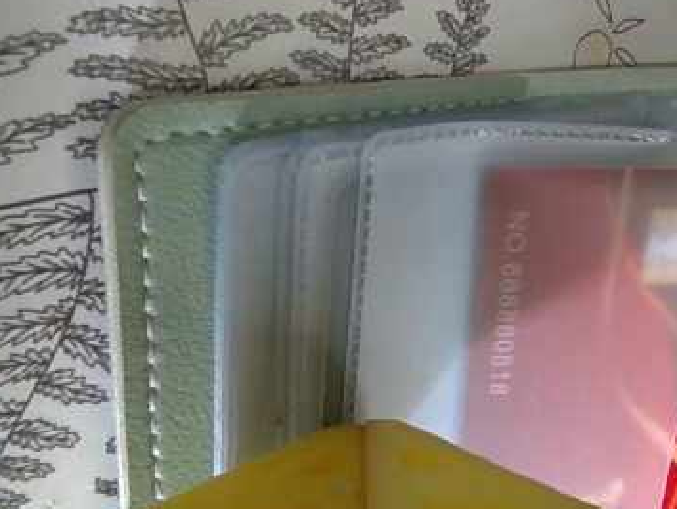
Query: how far away is the spot at pixel [236, 454] from the camera in this shot
Result: 9.2 centimeters
Query: what is distance of the spot at pixel [205, 77] to the camera
Result: 7.8 centimeters
Query: Compared with the spot at pixel [603, 431], is the spot at pixel [6, 322] farther from the camera?
Result: No
Query: How far from the camera would you say the card holder at [165, 303] is?
Result: 8.4 centimeters
Query: How far is it from the spot at pixel [236, 454] over to the card holder at [165, 303]?
Result: 2.1 centimeters
Query: Along the viewing direction, how far away is the spot at pixel [519, 213]?
Result: 9.1 centimeters
Query: Would you say the spot at pixel [526, 92] lies more than 6.7 centimeters from where the camera is?
Result: Yes
